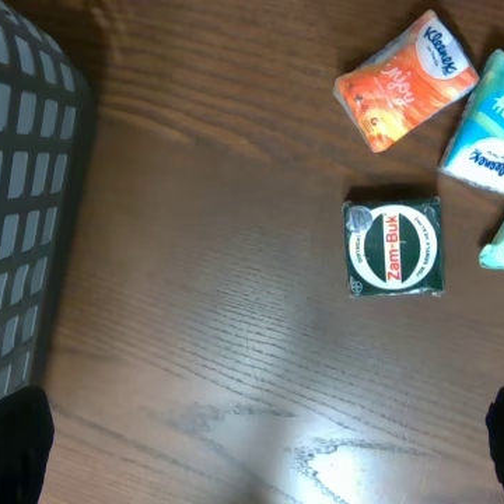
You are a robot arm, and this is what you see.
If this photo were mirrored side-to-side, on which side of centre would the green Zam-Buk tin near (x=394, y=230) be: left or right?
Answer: left
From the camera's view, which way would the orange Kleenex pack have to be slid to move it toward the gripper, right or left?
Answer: left
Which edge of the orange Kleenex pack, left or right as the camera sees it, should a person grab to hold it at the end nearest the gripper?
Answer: left
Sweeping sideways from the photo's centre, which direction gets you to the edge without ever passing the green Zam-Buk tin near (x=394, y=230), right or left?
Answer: left
